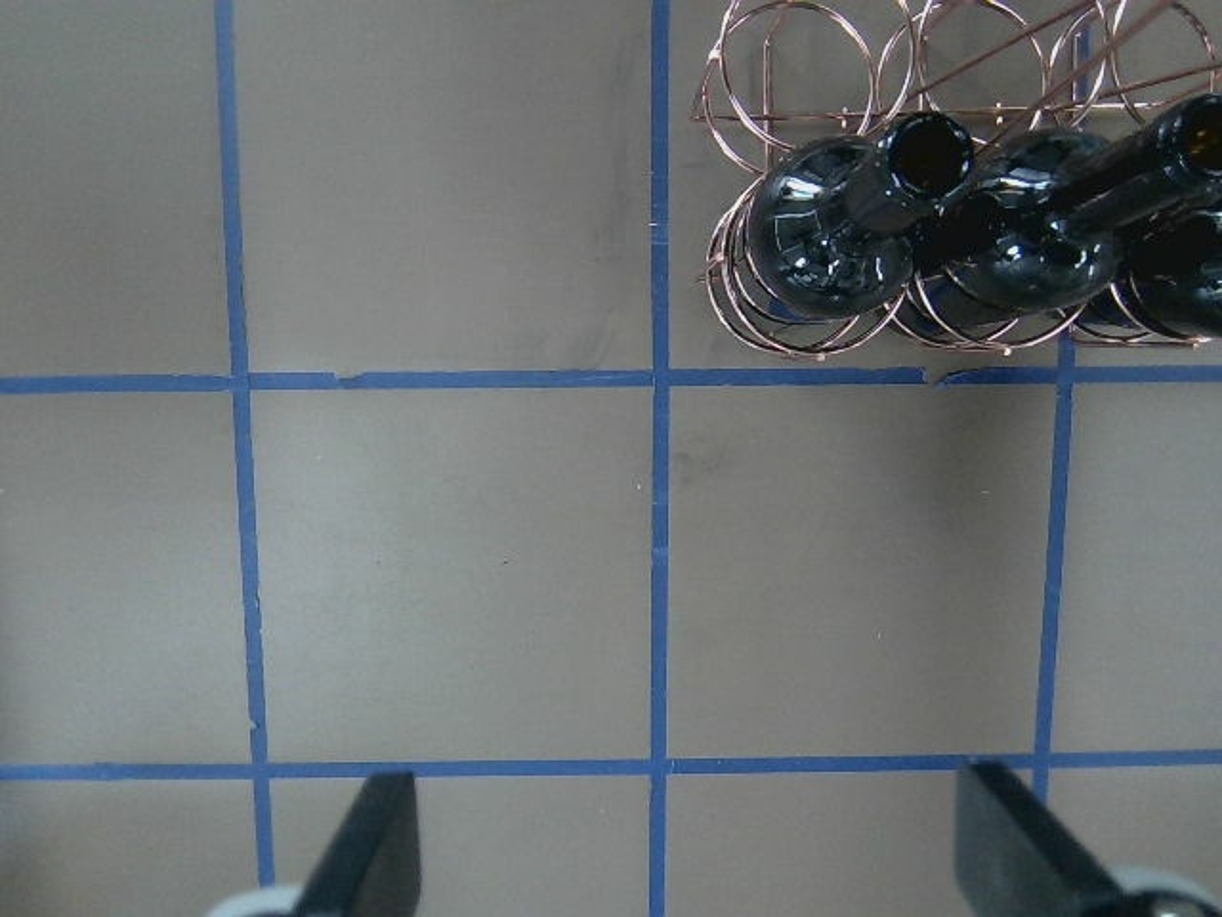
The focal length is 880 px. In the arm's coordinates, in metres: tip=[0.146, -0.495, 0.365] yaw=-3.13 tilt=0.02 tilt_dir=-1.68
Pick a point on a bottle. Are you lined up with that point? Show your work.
Bottle: pixel (833, 214)
Spot straight below the gripper: (636, 513)
Offset right in the picture ≈ 0.071 m
Offset up in the picture ≈ 0.135 m
Picture right, in the arm's axes = (cos(yaw), sin(yaw)) = (cos(-3.13), sin(-3.13)) = (-1.000, -0.012)
Picture up, in the arm's axes = (-sin(yaw), cos(yaw)) = (0.012, -1.000)
Move = offset right × picture right + offset up × picture up = 0.071 × (-1.000, -0.012) + 0.135 × (0.012, -1.000) = (-0.069, -0.136) m
Goal = tip + move = (0.146, -0.495) + (-0.069, -0.136) = (0.077, -0.631) m
Distance to move = √((-0.069)² + (-0.136)²) = 0.153 m
Lined up (within 0.02 m)? 0.153 ≥ 0.02, so no
